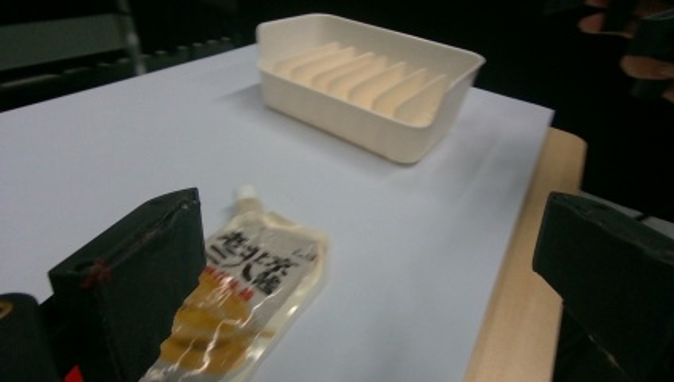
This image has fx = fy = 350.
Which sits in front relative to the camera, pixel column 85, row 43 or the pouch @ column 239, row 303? the pouch @ column 239, row 303
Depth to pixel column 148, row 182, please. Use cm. 30.2 centimeters
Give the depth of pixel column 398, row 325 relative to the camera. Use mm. 217 millimeters
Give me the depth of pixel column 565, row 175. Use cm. 38.8 centimeters
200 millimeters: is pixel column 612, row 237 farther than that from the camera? no
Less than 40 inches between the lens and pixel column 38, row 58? no
